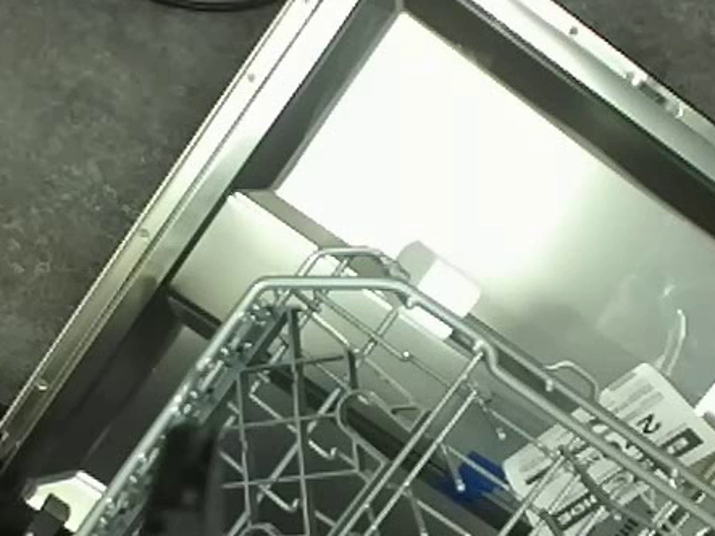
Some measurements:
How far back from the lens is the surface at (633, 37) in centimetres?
About 127 centimetres
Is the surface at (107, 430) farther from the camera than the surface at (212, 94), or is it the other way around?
The surface at (212, 94)
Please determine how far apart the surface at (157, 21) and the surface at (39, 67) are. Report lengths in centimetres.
About 13 centimetres
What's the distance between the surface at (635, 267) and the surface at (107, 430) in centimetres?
About 48 centimetres
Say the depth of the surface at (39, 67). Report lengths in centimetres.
About 122 centimetres
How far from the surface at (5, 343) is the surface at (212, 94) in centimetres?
About 35 centimetres
